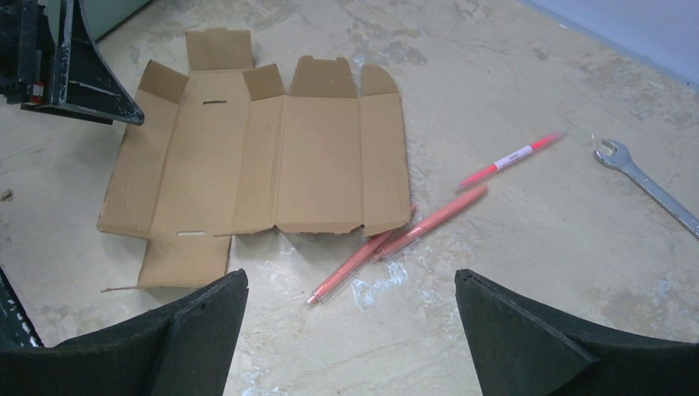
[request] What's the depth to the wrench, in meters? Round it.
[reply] 0.39 m
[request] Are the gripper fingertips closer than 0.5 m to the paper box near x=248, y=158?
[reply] yes
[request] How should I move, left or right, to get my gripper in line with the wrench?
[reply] right
